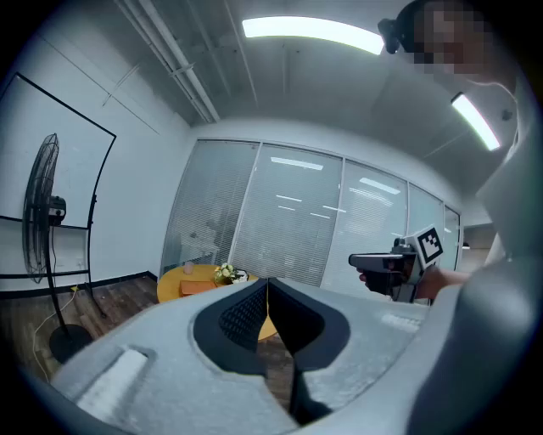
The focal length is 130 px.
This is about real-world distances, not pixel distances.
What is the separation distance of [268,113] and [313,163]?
1.159 metres

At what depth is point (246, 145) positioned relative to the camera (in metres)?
1.715

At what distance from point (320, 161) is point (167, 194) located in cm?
236.7

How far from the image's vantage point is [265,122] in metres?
1.730

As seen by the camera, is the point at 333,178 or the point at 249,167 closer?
the point at 333,178

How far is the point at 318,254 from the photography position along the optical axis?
1.416 metres

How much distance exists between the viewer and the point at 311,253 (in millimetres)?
1426

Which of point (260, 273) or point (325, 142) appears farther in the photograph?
point (325, 142)

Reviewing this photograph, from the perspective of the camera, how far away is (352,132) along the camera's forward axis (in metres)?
1.573

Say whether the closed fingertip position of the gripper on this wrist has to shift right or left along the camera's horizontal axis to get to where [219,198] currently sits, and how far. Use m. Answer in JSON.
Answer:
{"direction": "left", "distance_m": 0.703}

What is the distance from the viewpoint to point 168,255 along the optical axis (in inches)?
64.09

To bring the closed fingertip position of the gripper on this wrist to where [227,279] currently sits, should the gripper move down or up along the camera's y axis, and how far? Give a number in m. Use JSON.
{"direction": "down", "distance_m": 0.501}

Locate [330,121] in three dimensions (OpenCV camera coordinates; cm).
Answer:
(93.2, -147.2, 162.5)

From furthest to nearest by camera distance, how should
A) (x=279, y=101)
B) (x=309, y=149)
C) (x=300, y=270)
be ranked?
(x=279, y=101) → (x=309, y=149) → (x=300, y=270)

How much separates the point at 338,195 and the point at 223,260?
65.75 inches

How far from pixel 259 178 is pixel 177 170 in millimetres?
1424

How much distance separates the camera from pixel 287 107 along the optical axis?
1731mm

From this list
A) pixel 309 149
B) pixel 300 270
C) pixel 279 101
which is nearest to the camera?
pixel 300 270

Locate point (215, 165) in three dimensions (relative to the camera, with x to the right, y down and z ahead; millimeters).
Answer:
(-807, -749, 1725)

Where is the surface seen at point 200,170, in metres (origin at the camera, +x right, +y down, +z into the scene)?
(-1.068, -0.697, 1.746)

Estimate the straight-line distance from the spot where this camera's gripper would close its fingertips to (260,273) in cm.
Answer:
149.9

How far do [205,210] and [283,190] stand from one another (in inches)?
42.81

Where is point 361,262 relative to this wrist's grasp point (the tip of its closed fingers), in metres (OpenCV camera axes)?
(0.164, 0.035, 0.094)

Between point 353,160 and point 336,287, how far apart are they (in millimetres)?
1679

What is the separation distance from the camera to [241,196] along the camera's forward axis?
5.295ft

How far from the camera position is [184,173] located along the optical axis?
5.826 feet

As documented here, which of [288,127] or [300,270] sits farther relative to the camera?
[288,127]
